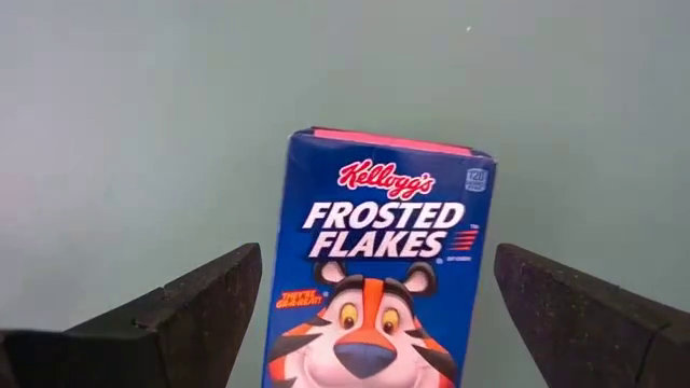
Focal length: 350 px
In camera coordinates, the point at [659, 195] has a depth of 16.2 centimetres.
Depth-wise, the point at [518, 235] exceeds the point at [355, 250] by 4.9 centimetres.
The range from the camera to the point at [29, 158] is 15.4 centimetres.
Measured point to point, the point at [659, 195] and the point at [29, 158] are 28.9 centimetres apart.
The camera sees the point at [549, 167] at a depth of 16.0 centimetres.
The point at [543, 97] sits 15.7 centimetres from the camera.
